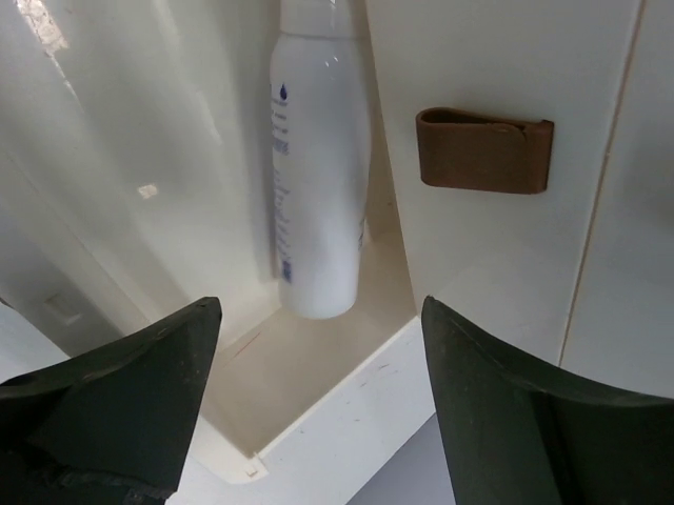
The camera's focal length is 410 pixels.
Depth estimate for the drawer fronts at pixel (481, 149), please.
11.2 centimeters
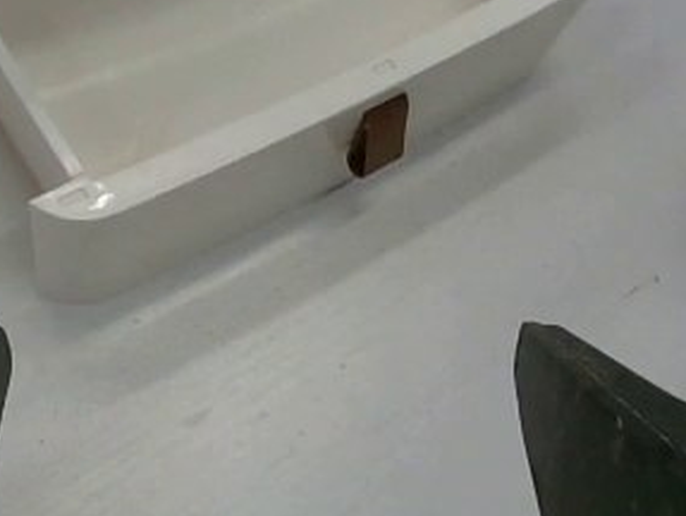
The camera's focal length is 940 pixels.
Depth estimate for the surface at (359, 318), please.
38.2 centimeters
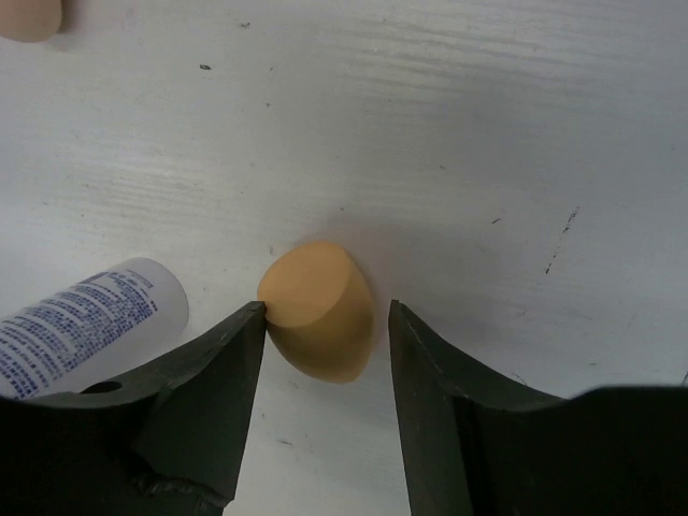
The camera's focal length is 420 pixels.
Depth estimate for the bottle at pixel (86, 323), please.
15.3 centimeters
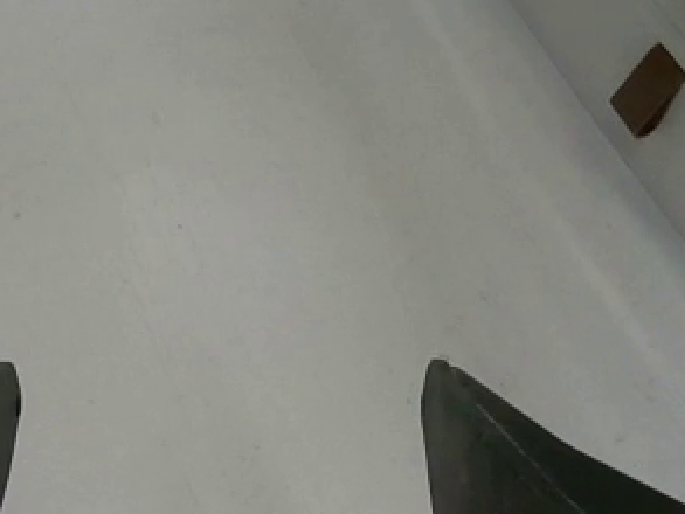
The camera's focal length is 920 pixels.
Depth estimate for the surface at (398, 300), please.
38.3 centimeters
